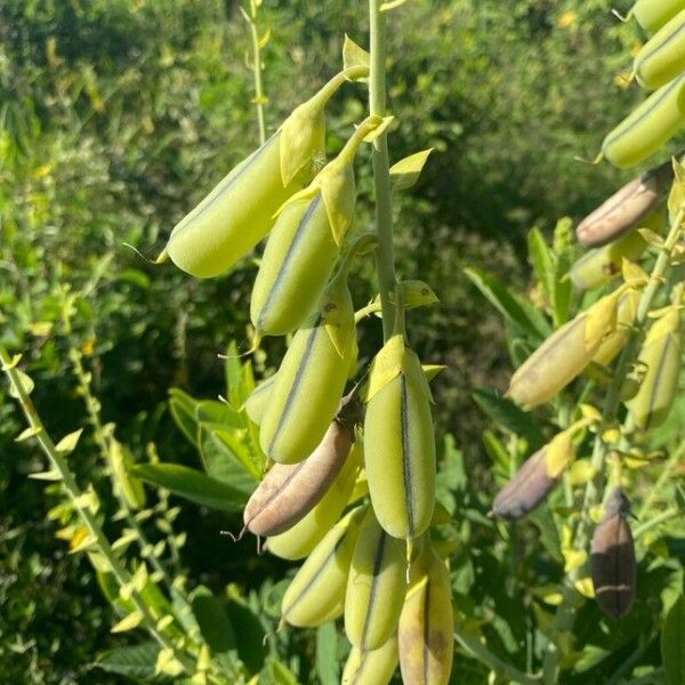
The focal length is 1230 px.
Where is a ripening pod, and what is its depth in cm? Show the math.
Location: (305, 246)
Edges: (262, 335), (367, 120)
Apparent size = √((367 − 262)² + (335 − 120)²) = 239 px
True size ≈ 4.2 cm
Distance = focal length × true size ÷ apparent size = 1230 × 4.2 ÷ 239 = 21.6 cm
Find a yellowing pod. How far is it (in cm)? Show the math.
Location: (399, 442)
Edges: (394, 337), (405, 538)
Apparent size = √((405 − 394)² + (538 − 337)²) = 201 px
True size ≈ 3.7 cm
Distance = focal length × true size ÷ apparent size = 1230 × 3.7 ÷ 201 = 22.6 cm
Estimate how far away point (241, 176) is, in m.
0.224
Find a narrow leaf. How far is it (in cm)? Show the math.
Location: (192, 485)
Edges: (135, 466), (244, 502)
Apparent size = √((244 − 135)² + (502 − 466)²) = 115 px
True size ≈ 3.3 cm
Distance = focal length × true size ÷ apparent size = 1230 × 3.3 ÷ 115 = 35.3 cm
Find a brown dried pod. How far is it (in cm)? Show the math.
Location: (301, 478)
Edges: (241, 533), (360, 405)
Apparent size = √((360 − 241)² + (533 − 405)²) = 175 px
True size ≈ 3.5 cm
Distance = focal length × true size ÷ apparent size = 1230 × 3.5 ÷ 175 = 24.6 cm
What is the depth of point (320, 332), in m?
0.224
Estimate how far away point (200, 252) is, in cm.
22.5
